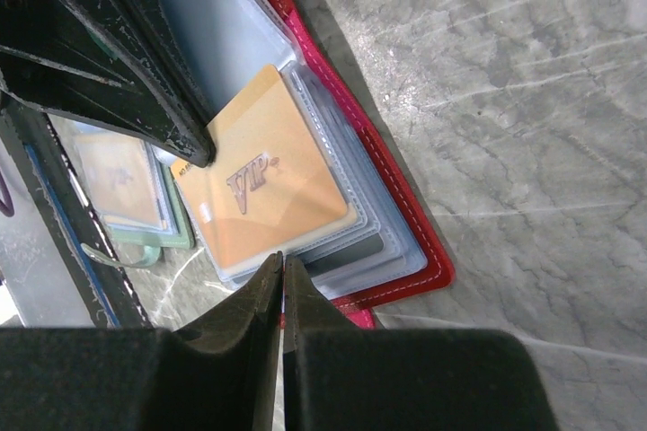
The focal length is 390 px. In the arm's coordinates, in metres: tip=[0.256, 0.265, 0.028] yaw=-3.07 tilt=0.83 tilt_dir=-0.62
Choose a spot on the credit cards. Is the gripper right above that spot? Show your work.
Credit cards: pixel (270, 189)
Spot straight below the gripper: (315, 245)
Gap right in the image ≈ -0.006 m
Gap up in the image ≈ 0.028 m
Image right, in the arm's axes = (cos(yaw), sin(yaw)) = (cos(-3.07), sin(-3.07)) = (-0.997, -0.072)
Image up, in the arm's axes = (-sin(yaw), cos(yaw)) = (0.072, -0.997)
Move = gap right * image right + gap up * image up = -0.006 * (-0.997, -0.072) + 0.028 * (0.072, -0.997) = (0.008, -0.027) m
Target = tip + move = (0.256, 0.265) + (0.008, -0.027) = (0.264, 0.238) m
Distance to move = sqrt(0.008^2 + (-0.027)^2) = 0.028 m
Lined up (within 0.02 m)? 0.028 >= 0.02, so no
